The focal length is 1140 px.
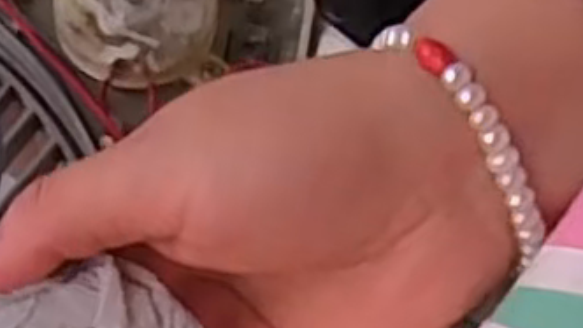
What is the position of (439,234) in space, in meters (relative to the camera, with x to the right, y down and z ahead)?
(0.032, 0.015, 0.252)

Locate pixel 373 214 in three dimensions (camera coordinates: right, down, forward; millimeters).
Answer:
(17, 11, 248)

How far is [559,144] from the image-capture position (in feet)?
0.858

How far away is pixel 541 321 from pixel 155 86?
0.161m

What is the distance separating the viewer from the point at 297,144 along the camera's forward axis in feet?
0.791

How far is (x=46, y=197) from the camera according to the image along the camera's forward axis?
0.253m

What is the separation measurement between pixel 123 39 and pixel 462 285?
0.153 m

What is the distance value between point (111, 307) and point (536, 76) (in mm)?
108

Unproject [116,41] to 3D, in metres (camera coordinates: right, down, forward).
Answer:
(-0.055, -0.039, 0.361)

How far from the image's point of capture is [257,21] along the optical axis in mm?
399

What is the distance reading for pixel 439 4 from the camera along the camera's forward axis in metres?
0.267

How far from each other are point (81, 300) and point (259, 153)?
58mm

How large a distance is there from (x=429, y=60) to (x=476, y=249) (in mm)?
43

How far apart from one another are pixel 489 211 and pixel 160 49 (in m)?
0.144

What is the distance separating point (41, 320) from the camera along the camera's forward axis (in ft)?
0.869

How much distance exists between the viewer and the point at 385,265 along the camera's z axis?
0.257 metres

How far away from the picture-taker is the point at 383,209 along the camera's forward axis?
24.8cm

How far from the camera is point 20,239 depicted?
0.255 meters
